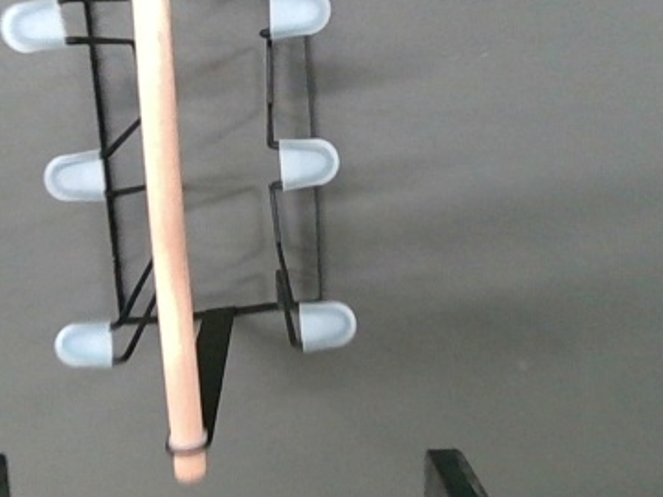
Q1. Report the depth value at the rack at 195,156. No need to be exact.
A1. approx. 44cm

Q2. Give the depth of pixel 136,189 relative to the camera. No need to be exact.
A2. approx. 44cm

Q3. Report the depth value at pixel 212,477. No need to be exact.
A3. approx. 49cm

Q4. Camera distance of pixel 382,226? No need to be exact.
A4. approx. 46cm

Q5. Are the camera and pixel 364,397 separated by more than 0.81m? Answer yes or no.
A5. no

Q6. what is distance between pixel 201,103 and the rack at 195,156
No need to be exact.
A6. approx. 3cm

